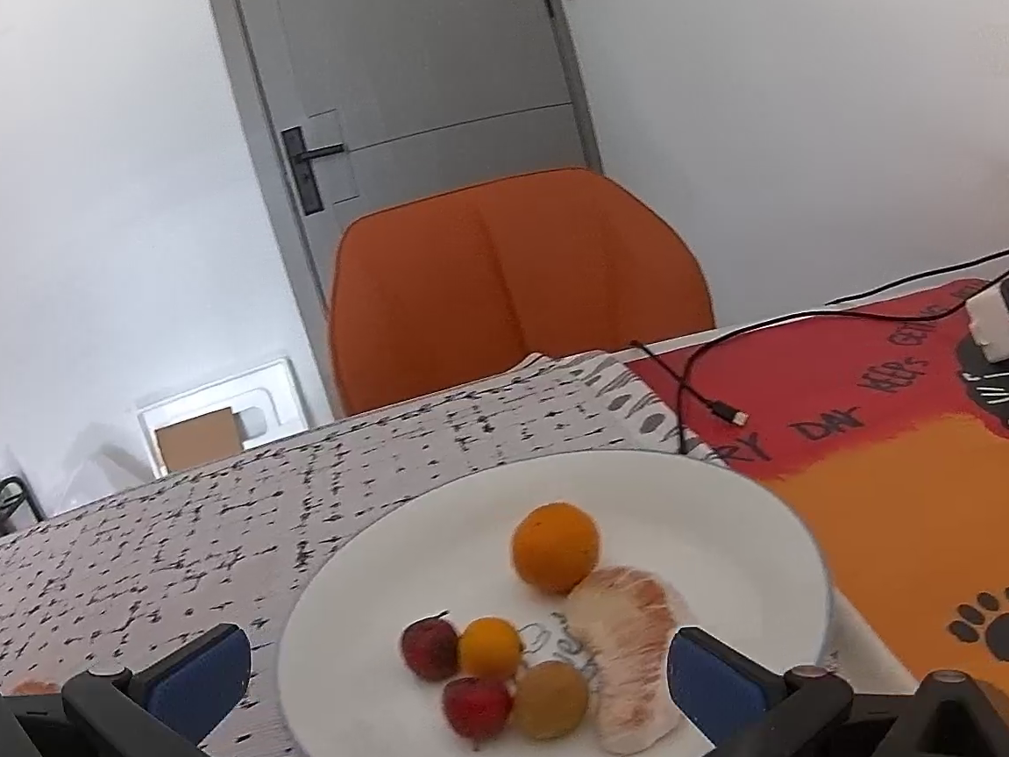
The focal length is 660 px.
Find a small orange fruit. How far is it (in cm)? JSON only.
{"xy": [490, 647], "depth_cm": 23.3}
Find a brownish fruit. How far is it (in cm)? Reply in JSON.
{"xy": [551, 700], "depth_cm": 20.6}
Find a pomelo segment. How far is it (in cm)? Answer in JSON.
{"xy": [630, 667], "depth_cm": 21.1}
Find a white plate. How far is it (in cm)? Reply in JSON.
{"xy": [744, 510], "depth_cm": 24.9}
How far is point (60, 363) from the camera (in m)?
1.599
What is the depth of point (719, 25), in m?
0.849
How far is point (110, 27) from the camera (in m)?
1.249
